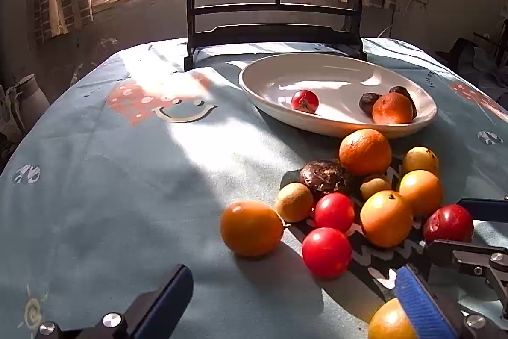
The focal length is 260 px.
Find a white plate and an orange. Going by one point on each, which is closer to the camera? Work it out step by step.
White plate: pixel (339, 80), depth ~ 38.4 cm
Orange: pixel (365, 153), depth ~ 20.0 cm
Depths: 20.0 < 38.4
Answer: orange
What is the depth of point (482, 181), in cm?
23.9
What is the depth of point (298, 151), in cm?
24.4
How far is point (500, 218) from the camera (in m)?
0.163
